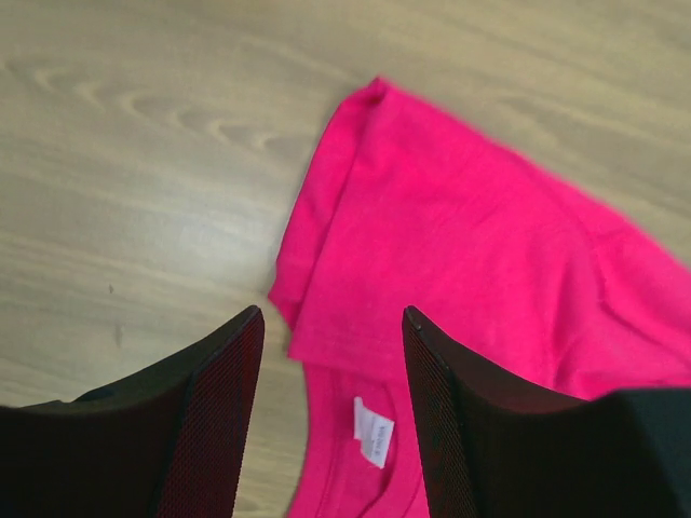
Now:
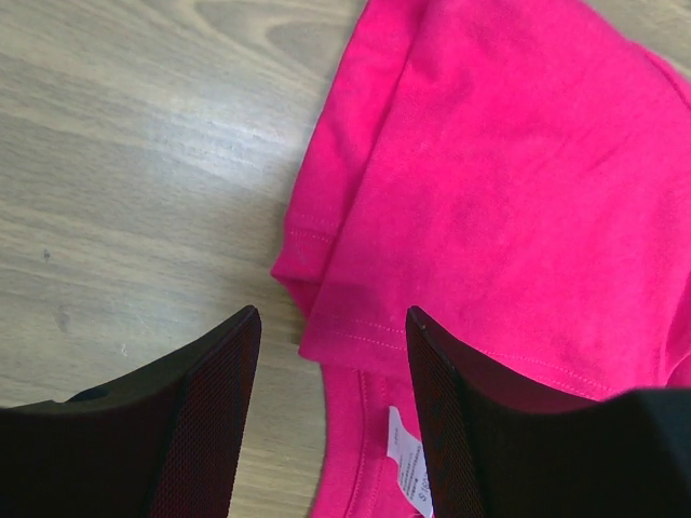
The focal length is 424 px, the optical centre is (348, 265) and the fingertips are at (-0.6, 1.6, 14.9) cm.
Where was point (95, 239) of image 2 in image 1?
[145, 277]
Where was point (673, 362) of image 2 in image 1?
[557, 356]
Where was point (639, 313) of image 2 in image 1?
[527, 320]
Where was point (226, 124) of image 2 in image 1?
[237, 199]
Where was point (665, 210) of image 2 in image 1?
[534, 250]
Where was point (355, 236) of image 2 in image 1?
[325, 269]
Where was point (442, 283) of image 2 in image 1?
[386, 301]
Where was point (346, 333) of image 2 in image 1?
[321, 339]
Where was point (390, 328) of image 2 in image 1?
[352, 335]
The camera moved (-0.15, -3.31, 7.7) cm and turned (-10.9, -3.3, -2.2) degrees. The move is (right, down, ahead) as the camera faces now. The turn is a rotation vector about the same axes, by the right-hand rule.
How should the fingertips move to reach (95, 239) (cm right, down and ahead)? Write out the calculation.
Same point in image 1: (145, 277)
Lens distortion: small
Without the rotation = (145, 277) rotated by (10.9, 3.3, 2.2) degrees = (173, 189)
Disparity in x = 173 - 95 = 78 px
Pixels from centre = 173 - 348 = -175 px
Depth = (focal length · move right - pixels from centre · move ahead) / disparity = (424 · (-0.15) - (-175) · 7.7) / 78 = (-63.6 - (-1347.5)) / 78 = 1283.9 / 78 = 16.5 cm
Right of the camera ≈ -10.0 cm
Down from the camera ≈ -1.0 cm
Offset = (right, down, depth) - fingertips = (-10.0, -1.0, 16.5) - (-0.6, 1.6, 14.9) = (-9.4, -2.6, 1.6) cm
Would closing now pinch that exact spot? no
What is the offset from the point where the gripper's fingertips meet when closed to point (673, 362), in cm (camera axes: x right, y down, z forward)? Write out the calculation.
Same point in image 1: (557, 356)
Lens distortion: small
Without the rotation = (557, 356) rotated by (10.9, 3.3, 2.2) degrees = (581, 284)
Disparity in x = 581 - 673 = -92 px
Pixels from centre = 581 - 348 = 233 px
Depth = (focal length · move right - pixels from centre · move ahead) / disparity = (424 · (-0.15) - 233 · 7.7) / (-92) = (-63.6 - 1794.1) / (-92) = -1857.7 / (-92) = 20.2 cm
Right of the camera ≈ 15.7 cm
Down from the camera ≈ 4.7 cm
Offset = (right, down, depth) - fingertips = (15.7, 4.7, 20.2) - (-0.6, 1.6, 14.9) = (16.3, 3.1, 5.3) cm
Would closing now pinch that exact spot? no
